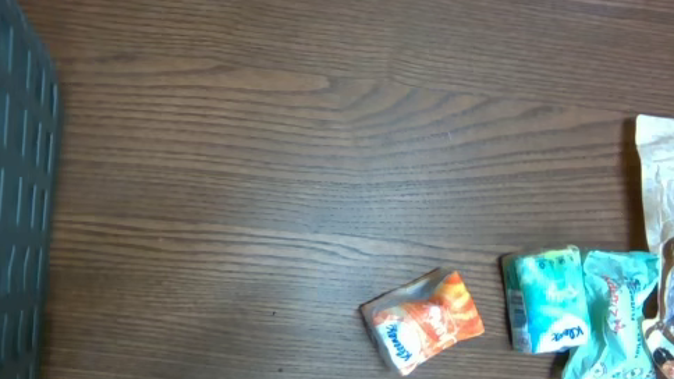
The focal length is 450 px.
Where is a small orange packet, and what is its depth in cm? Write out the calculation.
Pixel: (424, 316)
Opposite edges: (375, 344), (469, 297)
Span in pixels = √((469 - 375)² + (344 - 297)²) = 105 px
Actual span ≈ 7.6 cm
Depth = focal length · actual span / span in pixels = 450 · 7.6 / 105 = 32.6 cm
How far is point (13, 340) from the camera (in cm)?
25.6
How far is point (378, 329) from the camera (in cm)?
31.9
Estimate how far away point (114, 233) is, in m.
0.33
